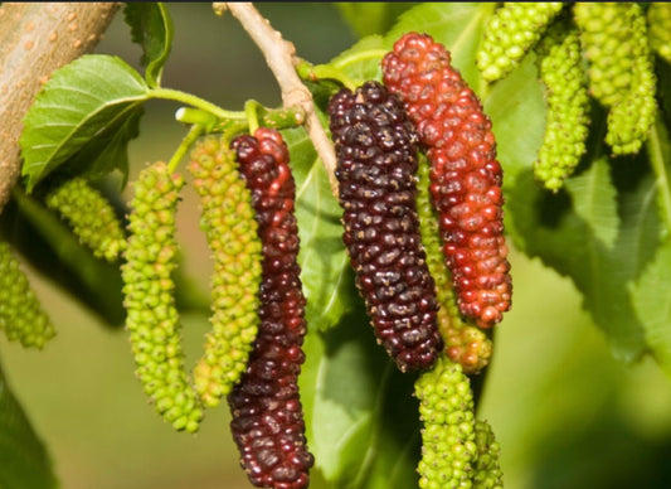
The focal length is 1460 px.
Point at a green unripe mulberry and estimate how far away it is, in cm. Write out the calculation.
Position in the image: (229, 267)
Opposite edges: (224, 141), (229, 391)
Apparent size = sqrt((229 - 224)^2 + (391 - 141)^2) = 250 px
Actual size: about 5.7 cm
Depth = focal length * actual size / apparent size = 1460 * 5.7 / 250 = 33.3 cm
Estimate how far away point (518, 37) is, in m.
0.353
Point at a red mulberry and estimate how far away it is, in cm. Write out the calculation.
Position in the image: (457, 172)
Opposite edges: (414, 33), (497, 320)
Apparent size = sqrt((497 - 414)^2 + (320 - 33)^2) = 299 px
Actual size: about 7.0 cm
Depth = focal length * actual size / apparent size = 1460 * 7.0 / 299 = 34.2 cm
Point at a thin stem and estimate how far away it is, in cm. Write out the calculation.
Position in the image: (194, 102)
Opposite edges: (151, 90), (244, 117)
Apparent size = sqrt((244 - 151)^2 + (117 - 90)^2) = 97 px
Actual size: about 2.4 cm
Depth = focal length * actual size / apparent size = 1460 * 2.4 / 97 = 36.1 cm
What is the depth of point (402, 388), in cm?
44.6
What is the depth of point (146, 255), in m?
0.336
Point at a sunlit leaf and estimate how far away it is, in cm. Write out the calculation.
Position in the image: (79, 112)
Opposite edges: (22, 170), (132, 68)
Apparent size = sqrt((132 - 22)^2 + (170 - 68)^2) = 150 px
Actual size: about 3.8 cm
Depth = focal length * actual size / apparent size = 1460 * 3.8 / 150 = 37.0 cm
